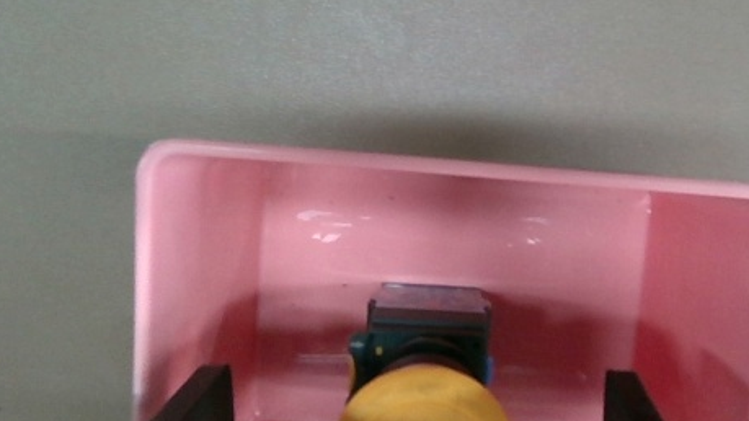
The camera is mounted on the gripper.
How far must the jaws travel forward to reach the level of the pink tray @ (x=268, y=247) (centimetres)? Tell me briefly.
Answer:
The pink tray @ (x=268, y=247): 4.5 cm.
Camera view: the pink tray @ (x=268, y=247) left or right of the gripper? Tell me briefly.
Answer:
My answer: left.
